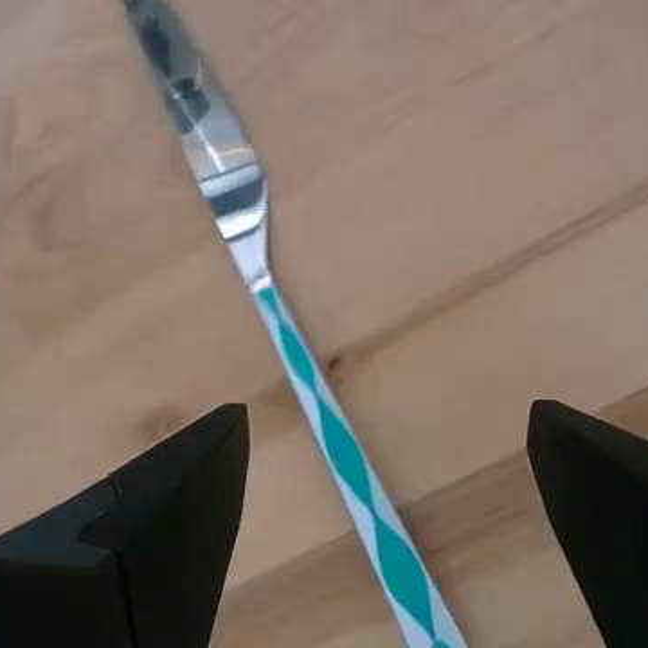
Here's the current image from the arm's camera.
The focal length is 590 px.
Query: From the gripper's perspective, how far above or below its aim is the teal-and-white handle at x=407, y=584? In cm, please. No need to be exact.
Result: Jog 7 cm down.
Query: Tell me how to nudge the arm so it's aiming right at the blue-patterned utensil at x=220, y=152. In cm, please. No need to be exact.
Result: Slide 4 cm to the left and 5 cm up.
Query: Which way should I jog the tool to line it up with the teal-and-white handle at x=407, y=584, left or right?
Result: It's right for the teal-and-white handle at x=407, y=584.
